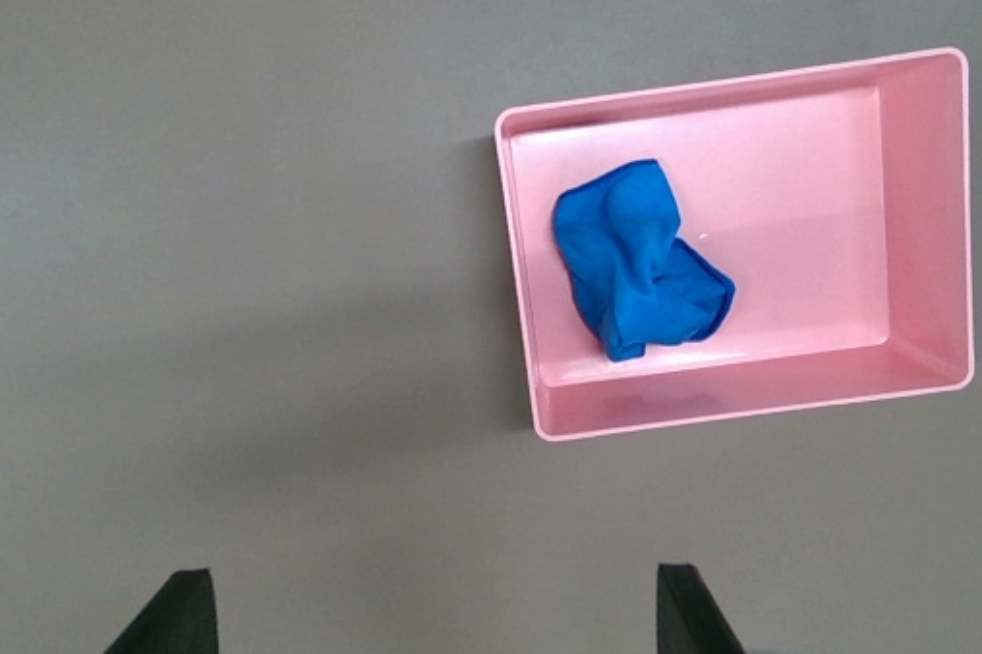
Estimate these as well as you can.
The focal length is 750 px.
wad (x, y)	(636, 258)
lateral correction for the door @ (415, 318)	door not visible
